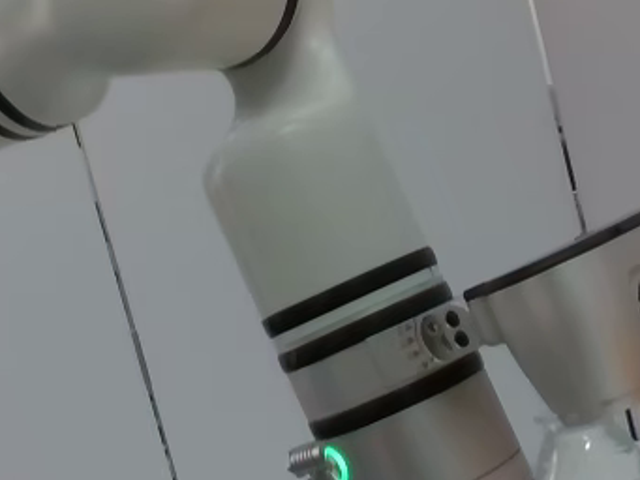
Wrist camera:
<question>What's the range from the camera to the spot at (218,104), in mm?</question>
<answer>919 millimetres</answer>
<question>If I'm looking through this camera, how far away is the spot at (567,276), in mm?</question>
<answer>344 millimetres</answer>
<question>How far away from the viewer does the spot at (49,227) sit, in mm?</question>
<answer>880 millimetres</answer>
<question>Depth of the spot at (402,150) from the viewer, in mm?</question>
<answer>958 millimetres</answer>
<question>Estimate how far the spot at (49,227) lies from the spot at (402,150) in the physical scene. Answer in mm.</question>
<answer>295 millimetres</answer>
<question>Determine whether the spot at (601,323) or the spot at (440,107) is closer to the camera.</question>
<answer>the spot at (601,323)</answer>
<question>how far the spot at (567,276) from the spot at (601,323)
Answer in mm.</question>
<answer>17 millimetres</answer>
